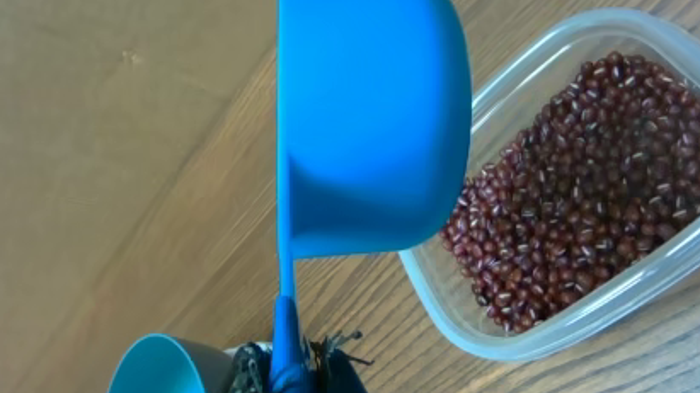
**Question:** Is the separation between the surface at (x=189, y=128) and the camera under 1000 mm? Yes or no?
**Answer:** Yes

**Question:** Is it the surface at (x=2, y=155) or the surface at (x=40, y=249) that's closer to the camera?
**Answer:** The surface at (x=2, y=155)

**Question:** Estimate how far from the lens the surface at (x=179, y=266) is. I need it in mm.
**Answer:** 595 mm

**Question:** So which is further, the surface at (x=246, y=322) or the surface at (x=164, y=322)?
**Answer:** The surface at (x=164, y=322)

